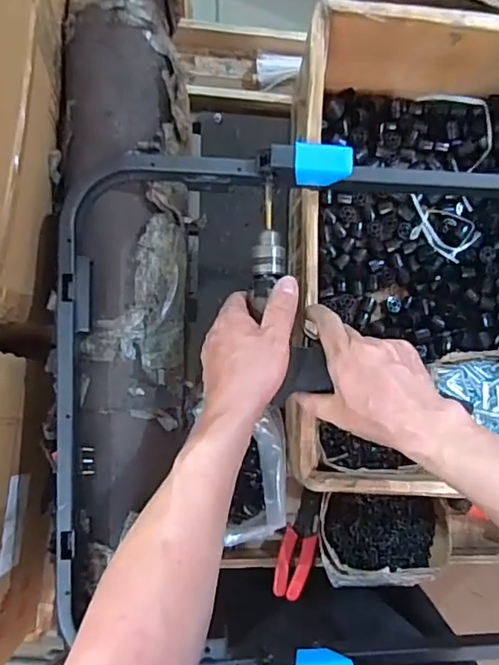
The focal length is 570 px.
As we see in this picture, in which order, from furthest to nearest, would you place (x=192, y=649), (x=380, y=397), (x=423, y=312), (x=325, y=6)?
(x=423, y=312) > (x=325, y=6) > (x=380, y=397) > (x=192, y=649)

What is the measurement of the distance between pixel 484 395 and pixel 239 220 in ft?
1.32

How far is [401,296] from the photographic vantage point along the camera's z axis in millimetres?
772

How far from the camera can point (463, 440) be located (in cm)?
46.0

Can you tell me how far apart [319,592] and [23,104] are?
640 mm

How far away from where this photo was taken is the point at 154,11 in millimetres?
637

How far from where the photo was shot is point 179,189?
0.61 m

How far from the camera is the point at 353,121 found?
0.76m

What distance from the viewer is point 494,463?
43.3 cm

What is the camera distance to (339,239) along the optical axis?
30.15 inches

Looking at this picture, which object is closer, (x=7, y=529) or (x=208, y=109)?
(x=7, y=529)

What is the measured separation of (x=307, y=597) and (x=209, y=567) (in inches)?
13.56

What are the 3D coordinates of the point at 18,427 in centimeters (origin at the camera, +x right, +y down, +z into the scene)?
(-22.7, 9.7, 57.3)

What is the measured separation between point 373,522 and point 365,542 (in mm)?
29

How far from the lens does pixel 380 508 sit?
735mm

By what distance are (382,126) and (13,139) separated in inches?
18.66

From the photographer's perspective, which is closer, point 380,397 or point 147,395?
point 380,397

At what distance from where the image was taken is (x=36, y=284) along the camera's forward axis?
0.58m

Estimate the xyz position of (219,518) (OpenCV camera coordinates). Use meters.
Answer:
(-0.025, 0.154, 0.456)

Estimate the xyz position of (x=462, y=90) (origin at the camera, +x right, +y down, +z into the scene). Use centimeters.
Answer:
(28.3, -31.7, 76.8)

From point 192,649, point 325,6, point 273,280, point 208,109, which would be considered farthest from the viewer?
point 208,109

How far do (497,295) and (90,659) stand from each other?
25.30 inches
